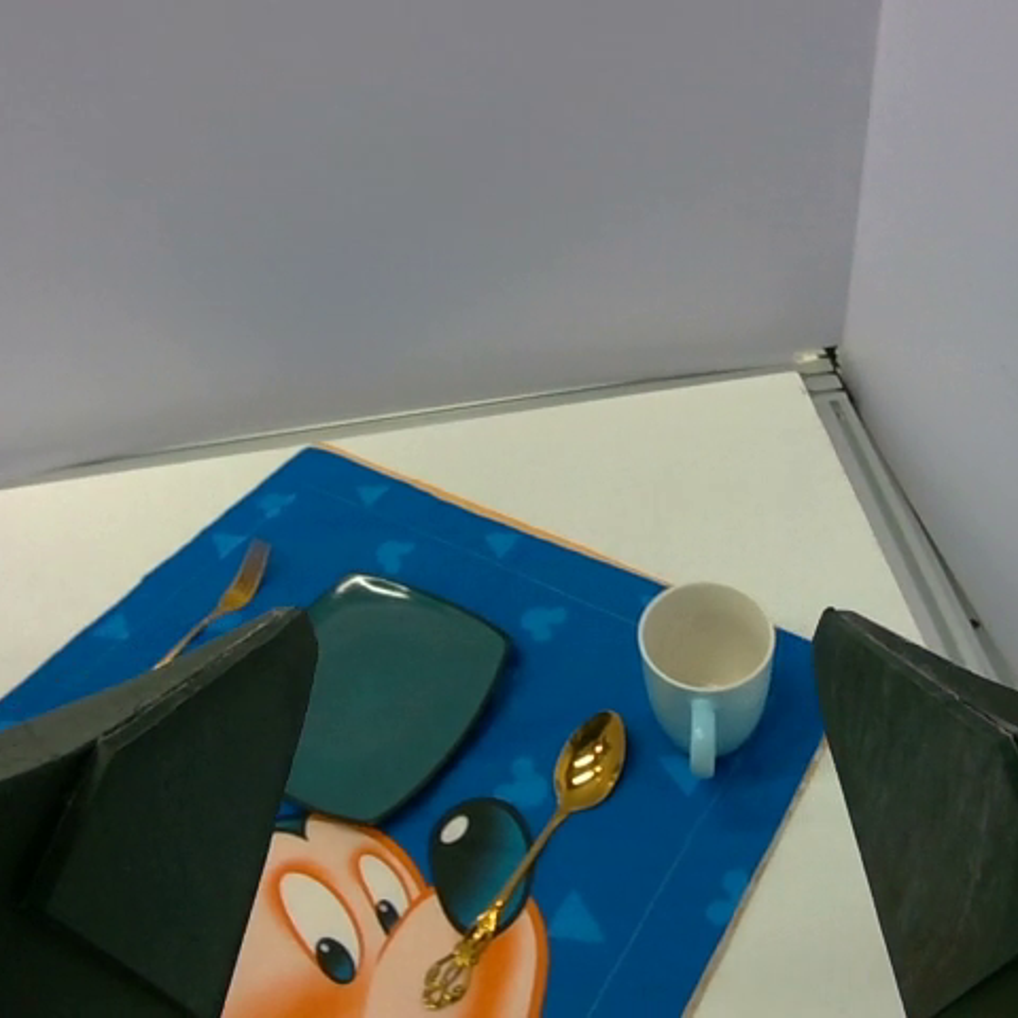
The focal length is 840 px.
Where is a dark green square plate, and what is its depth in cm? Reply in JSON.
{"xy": [410, 667], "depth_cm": 62.4}
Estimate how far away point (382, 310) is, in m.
0.809
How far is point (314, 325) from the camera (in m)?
0.816
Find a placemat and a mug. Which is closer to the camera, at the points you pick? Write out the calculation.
Placemat: pixel (641, 881), depth: about 50.1 cm
Mug: pixel (707, 641), depth: about 55.7 cm
Depths: 50.1 < 55.7
Closer to the camera: placemat
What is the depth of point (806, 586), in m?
0.645
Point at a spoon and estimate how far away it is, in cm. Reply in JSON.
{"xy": [590, 762], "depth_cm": 54.8}
